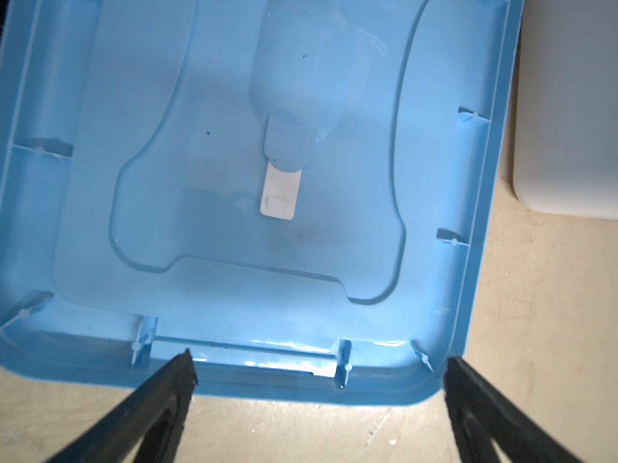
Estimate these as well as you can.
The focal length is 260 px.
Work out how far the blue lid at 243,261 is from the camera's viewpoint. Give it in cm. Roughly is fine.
About 14 centimeters
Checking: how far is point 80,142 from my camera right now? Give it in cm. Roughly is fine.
About 13 centimeters
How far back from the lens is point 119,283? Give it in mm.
About 132 millimeters
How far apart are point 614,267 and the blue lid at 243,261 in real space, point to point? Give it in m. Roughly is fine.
About 0.28 meters
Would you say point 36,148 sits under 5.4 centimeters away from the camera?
No
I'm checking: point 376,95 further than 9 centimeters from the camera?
Yes
